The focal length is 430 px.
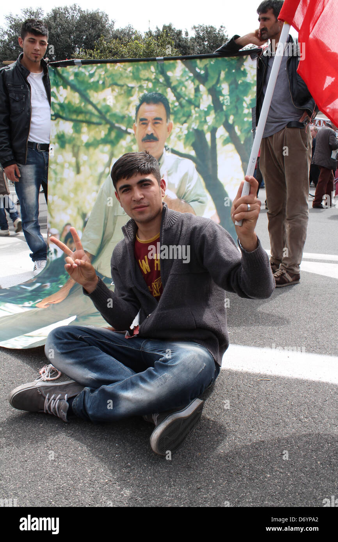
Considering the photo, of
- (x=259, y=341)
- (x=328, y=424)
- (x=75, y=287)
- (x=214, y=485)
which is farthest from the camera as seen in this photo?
(x=75, y=287)

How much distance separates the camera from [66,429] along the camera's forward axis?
75.9 inches

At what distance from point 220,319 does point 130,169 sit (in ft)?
2.68

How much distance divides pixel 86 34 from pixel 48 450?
38976 mm

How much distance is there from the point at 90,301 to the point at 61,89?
2.18 metres

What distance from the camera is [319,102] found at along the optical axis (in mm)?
1806

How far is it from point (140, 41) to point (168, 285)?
114ft

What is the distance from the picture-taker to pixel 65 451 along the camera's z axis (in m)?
1.77

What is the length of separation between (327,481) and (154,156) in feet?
10.7

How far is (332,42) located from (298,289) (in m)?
2.36

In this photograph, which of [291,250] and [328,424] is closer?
[328,424]

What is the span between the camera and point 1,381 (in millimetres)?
2361

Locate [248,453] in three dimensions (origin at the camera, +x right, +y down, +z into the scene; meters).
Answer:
(0.31, 0.72, 1.71)

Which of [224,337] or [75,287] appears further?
[75,287]

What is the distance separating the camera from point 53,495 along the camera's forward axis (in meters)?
1.54

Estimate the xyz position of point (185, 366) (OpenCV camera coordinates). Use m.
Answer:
(0.07, 0.39, 1.77)

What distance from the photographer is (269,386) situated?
2209mm

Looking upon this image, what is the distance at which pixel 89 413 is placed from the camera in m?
1.87

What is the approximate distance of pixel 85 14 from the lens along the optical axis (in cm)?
3525

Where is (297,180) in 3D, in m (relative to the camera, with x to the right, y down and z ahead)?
(1.09, -0.77, 3.67)

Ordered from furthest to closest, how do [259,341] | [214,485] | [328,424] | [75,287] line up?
[75,287], [259,341], [328,424], [214,485]

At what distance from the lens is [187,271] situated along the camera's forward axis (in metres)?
1.98

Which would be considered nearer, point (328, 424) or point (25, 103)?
point (328, 424)
